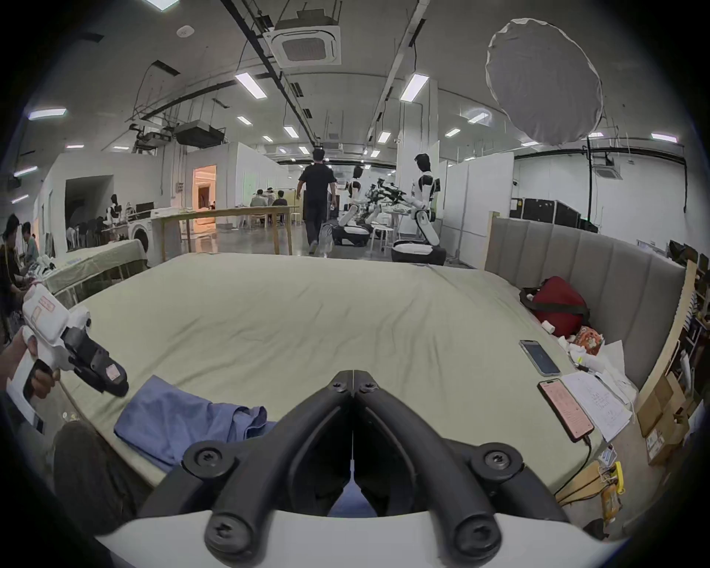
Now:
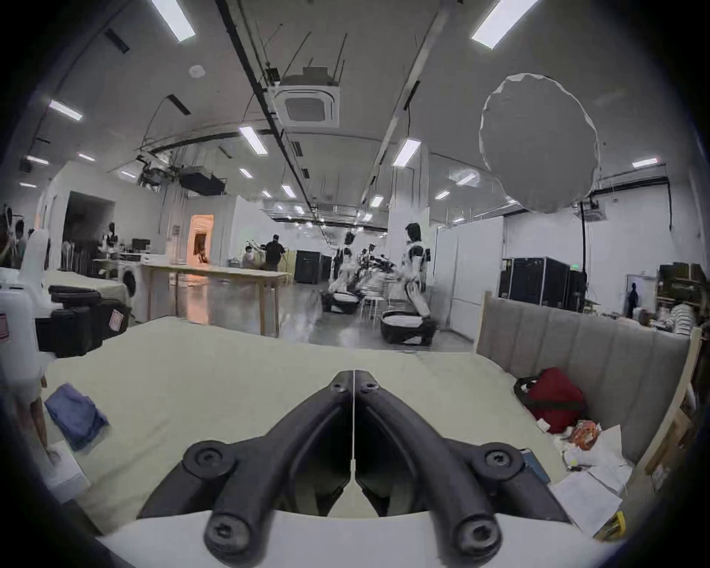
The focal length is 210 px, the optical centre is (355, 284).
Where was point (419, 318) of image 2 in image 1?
[429, 247]
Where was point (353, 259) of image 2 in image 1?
[362, 193]
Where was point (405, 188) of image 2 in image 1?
[413, 123]
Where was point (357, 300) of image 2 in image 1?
[368, 232]
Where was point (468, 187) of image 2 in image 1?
[480, 125]
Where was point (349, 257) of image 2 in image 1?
[358, 191]
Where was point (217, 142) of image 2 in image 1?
[212, 94]
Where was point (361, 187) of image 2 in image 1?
[367, 124]
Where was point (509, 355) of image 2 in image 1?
[515, 269]
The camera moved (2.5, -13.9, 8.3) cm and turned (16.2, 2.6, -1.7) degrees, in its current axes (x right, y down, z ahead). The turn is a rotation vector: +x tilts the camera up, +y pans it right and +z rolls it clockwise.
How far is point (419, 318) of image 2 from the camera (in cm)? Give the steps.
In image 1: (429, 247)
Lens distortion: small
Without the rotation = (429, 247) rotated by (-16.2, -2.6, 1.7) degrees = (418, 309)
Parallax in y = 309 - 318 = -9 px, too small to triangulate
Estimated depth ≈ 249.5 cm
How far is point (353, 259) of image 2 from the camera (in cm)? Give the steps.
In image 1: (362, 193)
Lens distortion: small
Without the rotation = (362, 193) rotated by (-16.2, -2.6, 1.7) degrees = (354, 257)
Parallax in y = 257 - 259 = -2 px, too small to triangulate
Estimated depth ≈ 390.3 cm
